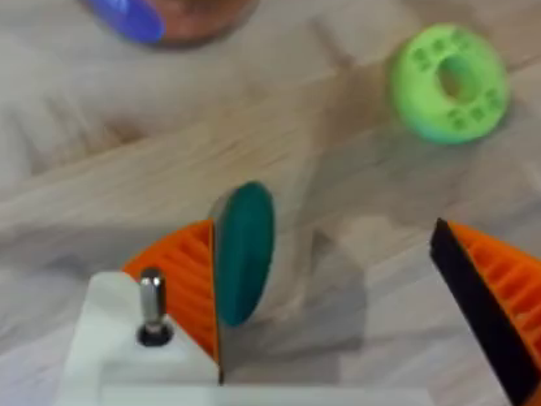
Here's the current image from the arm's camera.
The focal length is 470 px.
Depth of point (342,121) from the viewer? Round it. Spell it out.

Thirty-five centimetres.

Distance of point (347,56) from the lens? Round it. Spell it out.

Thirty-six centimetres.

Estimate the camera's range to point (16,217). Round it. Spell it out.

Twenty-six centimetres.

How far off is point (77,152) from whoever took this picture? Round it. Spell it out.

Twenty-eight centimetres.

